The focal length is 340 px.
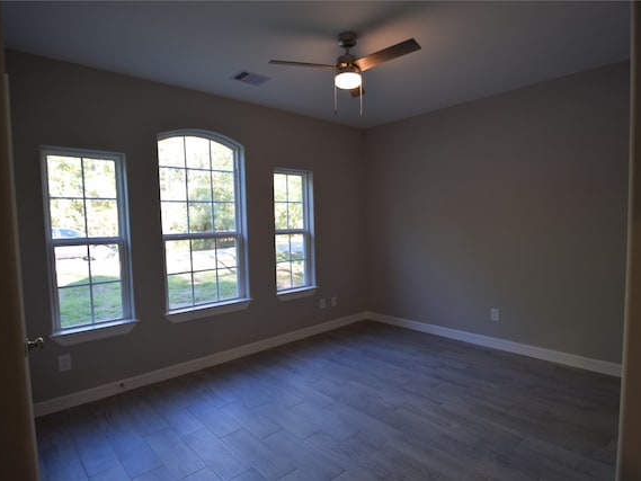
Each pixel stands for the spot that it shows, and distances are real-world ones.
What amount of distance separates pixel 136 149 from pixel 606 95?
13.7 feet

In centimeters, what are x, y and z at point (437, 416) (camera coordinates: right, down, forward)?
(86, 129, 250)

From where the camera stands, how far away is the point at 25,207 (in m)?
2.62

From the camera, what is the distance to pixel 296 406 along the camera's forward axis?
272 centimetres

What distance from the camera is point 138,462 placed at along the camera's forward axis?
213 cm

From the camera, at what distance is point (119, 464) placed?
211 centimetres

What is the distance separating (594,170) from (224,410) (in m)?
3.79

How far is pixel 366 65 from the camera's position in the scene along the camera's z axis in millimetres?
2376

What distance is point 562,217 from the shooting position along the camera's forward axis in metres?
3.25

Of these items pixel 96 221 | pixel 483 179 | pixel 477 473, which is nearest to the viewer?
pixel 477 473

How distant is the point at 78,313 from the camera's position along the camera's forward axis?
9.55 feet

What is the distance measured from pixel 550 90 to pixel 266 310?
371cm

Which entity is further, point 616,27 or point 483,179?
point 483,179

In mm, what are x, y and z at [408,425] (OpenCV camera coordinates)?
(623, 1304, 2403)

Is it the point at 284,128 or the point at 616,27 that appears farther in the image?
the point at 284,128

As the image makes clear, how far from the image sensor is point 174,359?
334cm

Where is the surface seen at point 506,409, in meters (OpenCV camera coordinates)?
(1.41, 1.28, 2.55)

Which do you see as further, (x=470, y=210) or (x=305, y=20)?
(x=470, y=210)

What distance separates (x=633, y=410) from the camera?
1048 mm

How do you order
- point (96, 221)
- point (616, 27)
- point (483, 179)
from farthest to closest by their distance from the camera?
1. point (483, 179)
2. point (96, 221)
3. point (616, 27)

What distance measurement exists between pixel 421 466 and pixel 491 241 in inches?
101

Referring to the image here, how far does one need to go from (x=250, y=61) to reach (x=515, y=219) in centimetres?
299

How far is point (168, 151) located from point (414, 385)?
3.16 m
